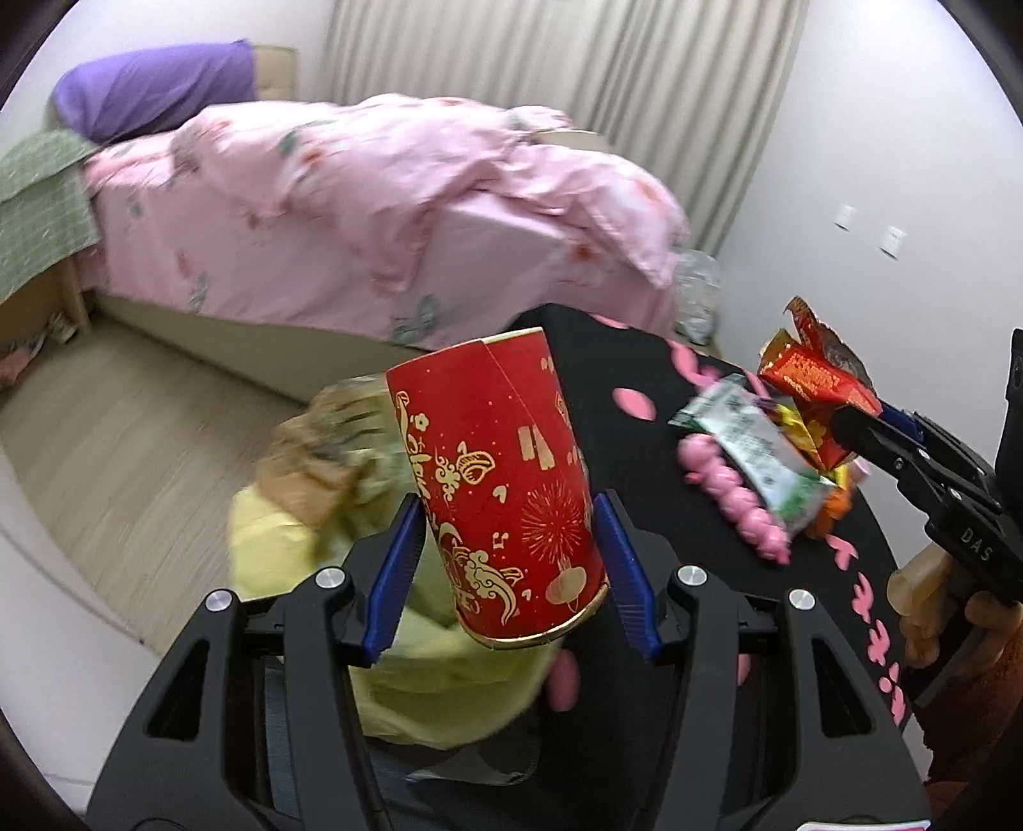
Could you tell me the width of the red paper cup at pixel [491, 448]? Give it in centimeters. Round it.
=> My estimate is 5 cm.
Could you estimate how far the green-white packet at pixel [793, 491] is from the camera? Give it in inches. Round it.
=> Maybe 11 in.
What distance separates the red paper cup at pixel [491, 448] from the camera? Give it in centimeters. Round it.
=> The camera is 10 cm from the red paper cup at pixel [491, 448].
